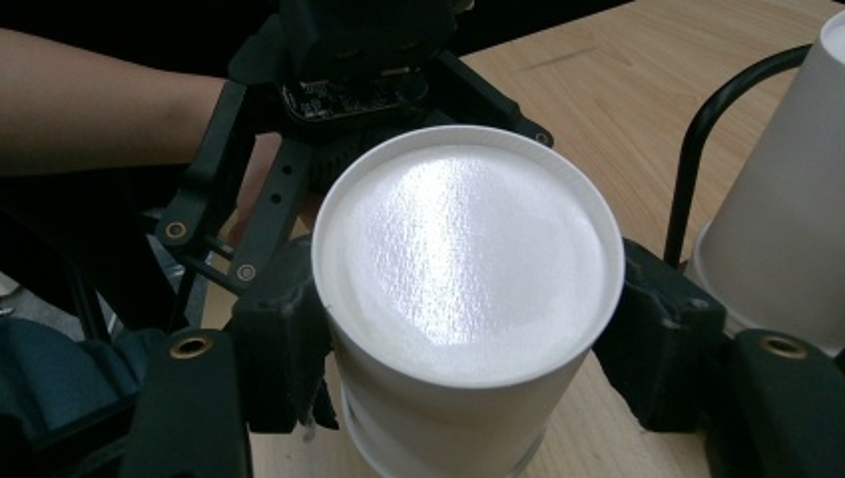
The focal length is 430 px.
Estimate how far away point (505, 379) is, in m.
0.064
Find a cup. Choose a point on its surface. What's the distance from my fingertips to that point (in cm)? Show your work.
Where the fingertips would meet: at (455, 263), depth: about 11.2 cm
Cup: at (463, 299), depth: about 7.6 cm
Ahead = object depth - fingertip depth = 7.6 - 11.2 = -3.6 cm
Right of the fingertips: about -0.1 cm
Down from the fingertips: about 0.4 cm
Total distance = sqrt(ahead^2 + right^2 + down^2) = sqrt((-3.6)^2 + (-0.1)^2 + 0.4^2) = 3.6 cm
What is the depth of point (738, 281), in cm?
15.5
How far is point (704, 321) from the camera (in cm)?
6.7
